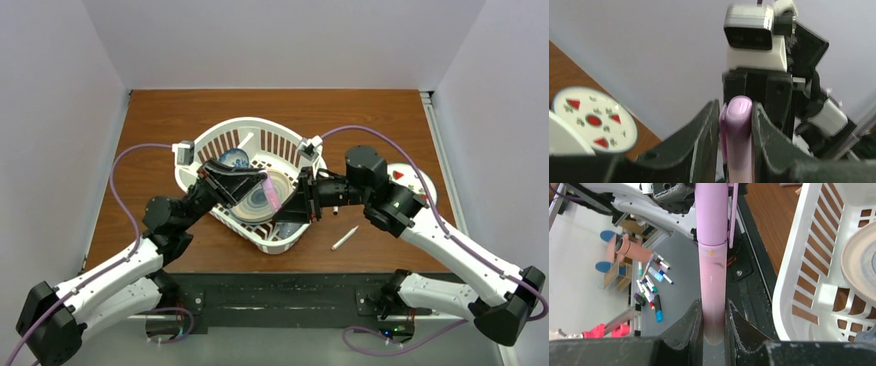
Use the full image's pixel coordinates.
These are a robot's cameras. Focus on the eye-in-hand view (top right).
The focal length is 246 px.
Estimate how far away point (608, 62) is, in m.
0.784
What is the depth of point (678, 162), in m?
0.063
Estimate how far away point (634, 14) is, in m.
0.763
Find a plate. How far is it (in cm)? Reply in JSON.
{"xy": [624, 130], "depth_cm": 62.9}
